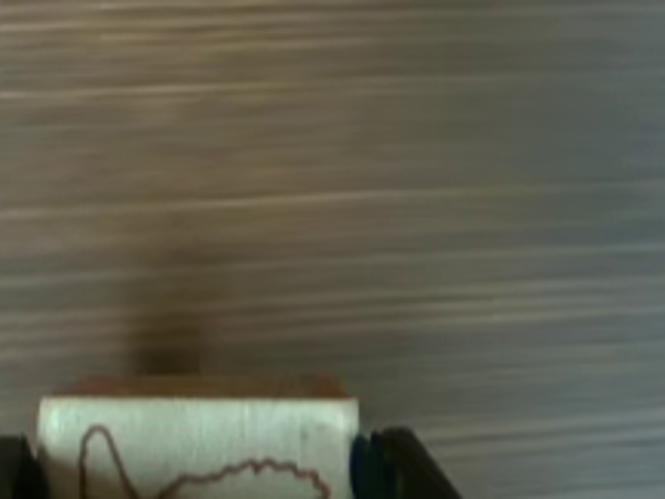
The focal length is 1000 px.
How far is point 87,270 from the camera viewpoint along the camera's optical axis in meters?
0.124

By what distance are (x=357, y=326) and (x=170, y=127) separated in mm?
37

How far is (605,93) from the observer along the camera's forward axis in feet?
0.438

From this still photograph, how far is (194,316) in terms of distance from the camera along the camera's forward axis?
0.129 metres

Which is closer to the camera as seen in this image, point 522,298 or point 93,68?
point 93,68

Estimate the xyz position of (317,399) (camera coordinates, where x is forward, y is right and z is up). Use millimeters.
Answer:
(90, -2, -13)

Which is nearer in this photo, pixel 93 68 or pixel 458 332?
pixel 93 68

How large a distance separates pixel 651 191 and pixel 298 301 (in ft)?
0.163

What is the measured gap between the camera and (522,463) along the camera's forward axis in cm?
14.8

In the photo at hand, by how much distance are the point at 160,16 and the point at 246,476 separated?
57mm

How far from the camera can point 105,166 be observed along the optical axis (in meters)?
0.121

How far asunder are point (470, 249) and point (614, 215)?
2.0cm

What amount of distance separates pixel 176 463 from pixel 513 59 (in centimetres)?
7.0

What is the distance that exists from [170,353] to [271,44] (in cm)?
4.2

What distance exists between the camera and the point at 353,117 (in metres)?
0.126

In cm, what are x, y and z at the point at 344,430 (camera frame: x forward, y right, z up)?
(8.9, 0.1, -1.5)

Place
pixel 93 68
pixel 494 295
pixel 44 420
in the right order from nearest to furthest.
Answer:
pixel 44 420 < pixel 93 68 < pixel 494 295

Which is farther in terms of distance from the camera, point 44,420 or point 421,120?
point 421,120

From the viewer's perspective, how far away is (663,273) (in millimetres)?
144

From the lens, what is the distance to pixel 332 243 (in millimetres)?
131

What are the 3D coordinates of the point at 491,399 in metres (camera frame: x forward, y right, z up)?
(0.143, 0.021, -0.020)

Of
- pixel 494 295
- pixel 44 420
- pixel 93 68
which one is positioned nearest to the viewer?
pixel 44 420

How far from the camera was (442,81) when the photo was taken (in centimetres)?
12.8
